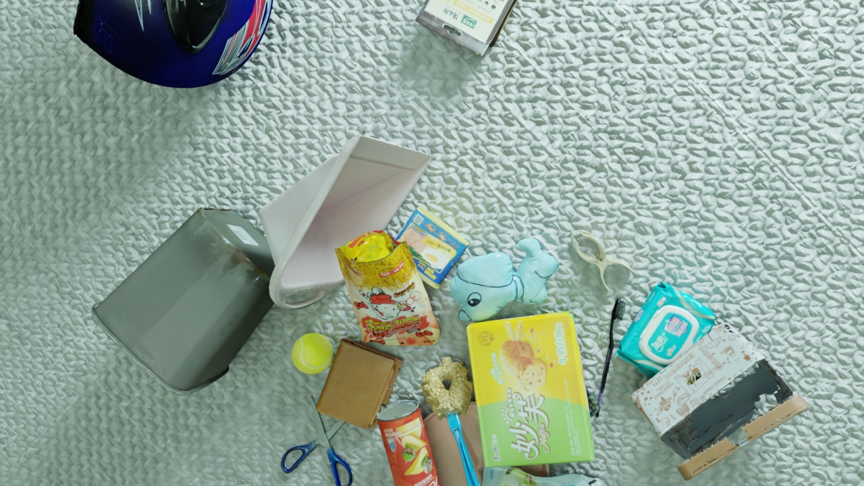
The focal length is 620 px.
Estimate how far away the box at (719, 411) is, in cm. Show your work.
Edge pixels: (656, 433), (767, 360)
Actual size: about 17.8 cm
Size in the image = sqrt((767 - 656)^2 + (433 - 360)^2) = 133 px
Distance from the camera = focal length * actual size / size in the image = 620 * 17.8 / 133 = 83.0 cm
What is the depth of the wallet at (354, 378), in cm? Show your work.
Edge pixels: (372, 348), (345, 421)
Actual size: about 12.7 cm
Size in the image = sqrt((372 - 345)^2 + (421 - 348)^2) = 78 px
Distance from the camera = focal length * actual size / size in the image = 620 * 12.7 / 78 = 100.9 cm
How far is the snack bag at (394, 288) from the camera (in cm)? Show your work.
Edge pixels: (369, 231), (405, 346)
Actual size: about 17.9 cm
Size in the image = sqrt((405 - 369)^2 + (346 - 231)^2) = 121 px
Distance from the camera = focal length * actual size / size in the image = 620 * 17.9 / 121 = 91.7 cm
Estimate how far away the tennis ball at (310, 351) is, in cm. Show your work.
Edge pixels: (291, 353), (333, 353)
Actual size: about 6.8 cm
Size in the image = 333 - 291 = 42 px
Distance from the camera = focal length * actual size / size in the image = 620 * 6.8 / 42 = 100.4 cm
